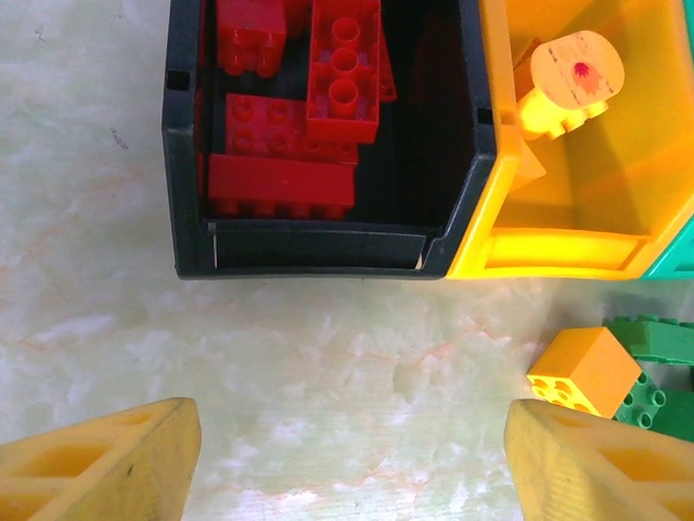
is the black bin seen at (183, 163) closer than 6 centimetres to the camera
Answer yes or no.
No

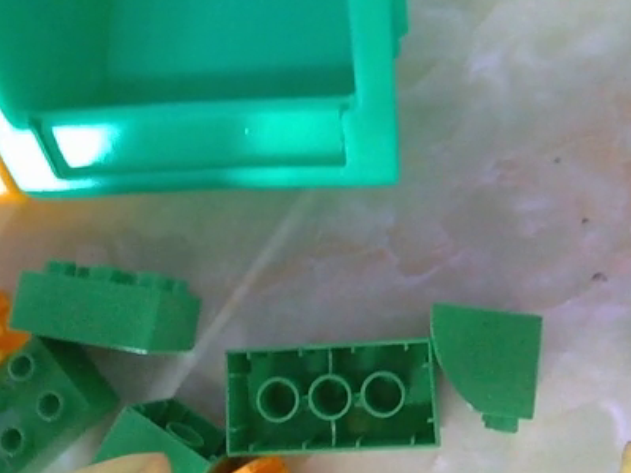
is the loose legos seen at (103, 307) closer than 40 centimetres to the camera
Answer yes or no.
Yes

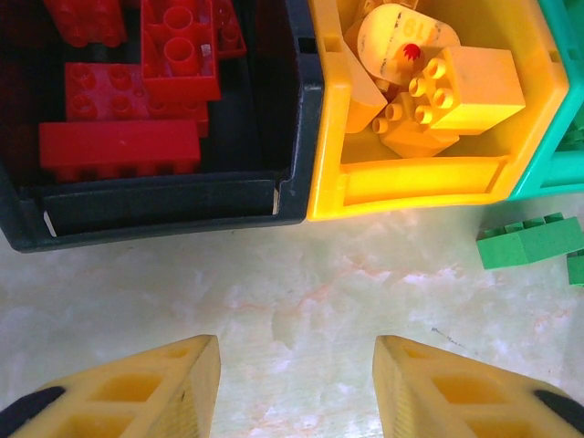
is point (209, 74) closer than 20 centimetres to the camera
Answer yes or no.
Yes

